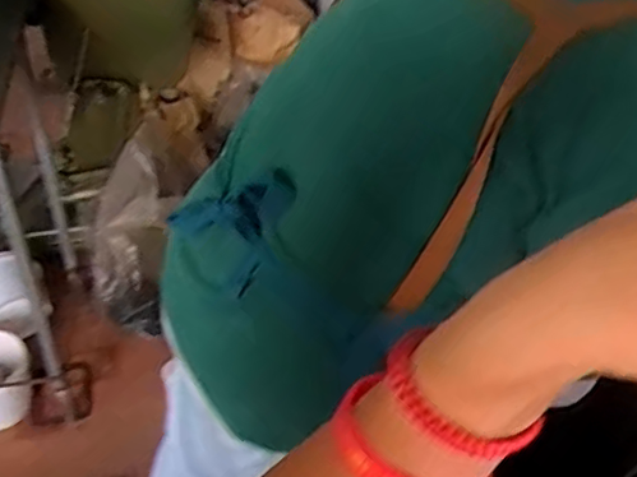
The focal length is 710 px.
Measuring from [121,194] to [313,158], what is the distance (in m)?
1.091

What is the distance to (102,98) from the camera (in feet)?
5.888

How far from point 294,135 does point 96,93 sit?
1.300 metres

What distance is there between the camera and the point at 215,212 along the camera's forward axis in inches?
28.11

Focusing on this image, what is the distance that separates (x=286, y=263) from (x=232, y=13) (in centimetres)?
135.0

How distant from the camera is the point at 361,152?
636 millimetres

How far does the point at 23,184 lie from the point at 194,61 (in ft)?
1.865

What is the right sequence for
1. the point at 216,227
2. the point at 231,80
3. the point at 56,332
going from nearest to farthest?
the point at 216,227 < the point at 56,332 < the point at 231,80

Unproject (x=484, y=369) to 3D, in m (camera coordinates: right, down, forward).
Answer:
(0.048, 0.038, 0.208)

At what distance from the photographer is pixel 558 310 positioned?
190mm

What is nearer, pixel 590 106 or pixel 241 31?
pixel 590 106

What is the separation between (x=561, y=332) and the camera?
0.623 ft

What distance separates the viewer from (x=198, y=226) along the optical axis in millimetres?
733

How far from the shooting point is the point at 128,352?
1.755m

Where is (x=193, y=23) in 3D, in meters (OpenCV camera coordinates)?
(-0.308, -0.529, 1.746)

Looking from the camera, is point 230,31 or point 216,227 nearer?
point 216,227

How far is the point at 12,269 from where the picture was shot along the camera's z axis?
64.58 inches

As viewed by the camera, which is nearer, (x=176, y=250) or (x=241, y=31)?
(x=176, y=250)

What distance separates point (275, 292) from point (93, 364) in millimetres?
1299

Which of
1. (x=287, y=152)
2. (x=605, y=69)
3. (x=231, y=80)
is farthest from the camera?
(x=231, y=80)

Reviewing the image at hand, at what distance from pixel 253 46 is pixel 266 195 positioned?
1425 millimetres

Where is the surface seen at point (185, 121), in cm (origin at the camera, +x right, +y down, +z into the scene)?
(-38.2, -33.6, 204.0)

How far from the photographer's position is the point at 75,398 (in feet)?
5.494
